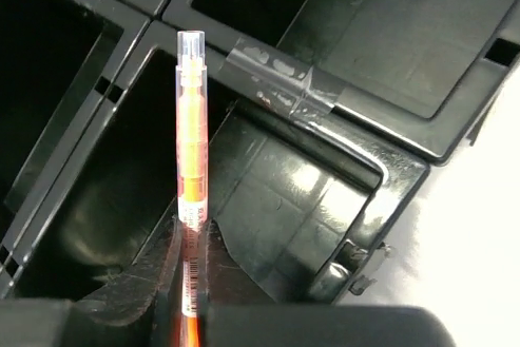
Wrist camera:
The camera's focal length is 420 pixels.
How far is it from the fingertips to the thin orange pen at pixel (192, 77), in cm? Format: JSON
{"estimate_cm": 5.6}
